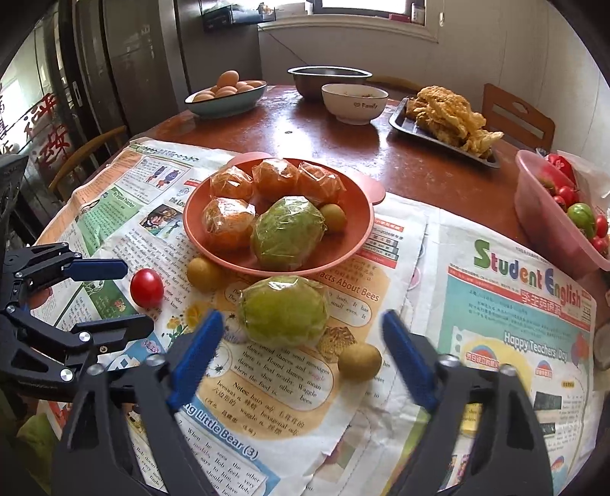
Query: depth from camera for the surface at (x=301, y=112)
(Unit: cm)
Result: 39.4 centimeters
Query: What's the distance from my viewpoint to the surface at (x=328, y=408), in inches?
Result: 4.4 inches
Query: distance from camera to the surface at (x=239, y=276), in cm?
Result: 17.0 centimeters
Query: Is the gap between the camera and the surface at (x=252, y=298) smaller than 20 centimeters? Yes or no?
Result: yes
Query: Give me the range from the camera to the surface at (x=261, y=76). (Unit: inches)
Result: 40.2 inches
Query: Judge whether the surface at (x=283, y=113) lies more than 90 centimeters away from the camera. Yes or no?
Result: no
